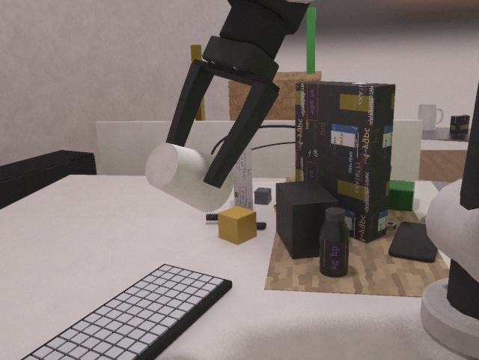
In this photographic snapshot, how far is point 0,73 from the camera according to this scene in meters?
2.677

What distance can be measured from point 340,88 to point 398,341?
43.1 cm

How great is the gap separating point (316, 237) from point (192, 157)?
371mm

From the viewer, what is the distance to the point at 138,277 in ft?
2.349

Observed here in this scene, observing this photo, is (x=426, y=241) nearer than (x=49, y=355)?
No

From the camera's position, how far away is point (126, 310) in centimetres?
59.5

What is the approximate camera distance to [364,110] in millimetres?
749

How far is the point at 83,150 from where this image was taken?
3.322 metres

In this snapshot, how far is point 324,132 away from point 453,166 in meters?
4.124

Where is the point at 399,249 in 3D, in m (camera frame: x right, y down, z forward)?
(0.273, 0.118, 0.757)

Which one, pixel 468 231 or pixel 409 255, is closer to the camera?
pixel 468 231

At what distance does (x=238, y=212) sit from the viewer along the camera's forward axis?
0.836m

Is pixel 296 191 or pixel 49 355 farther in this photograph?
pixel 296 191

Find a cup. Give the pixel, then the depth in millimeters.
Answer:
(186, 177), 434 millimeters

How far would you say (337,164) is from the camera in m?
0.820

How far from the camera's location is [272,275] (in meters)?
0.702

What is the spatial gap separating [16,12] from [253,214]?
2.604 metres

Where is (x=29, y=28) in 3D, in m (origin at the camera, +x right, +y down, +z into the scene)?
(-1.339, -0.962, 2.823)

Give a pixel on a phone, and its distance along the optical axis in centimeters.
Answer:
(413, 243), 77.7 centimeters
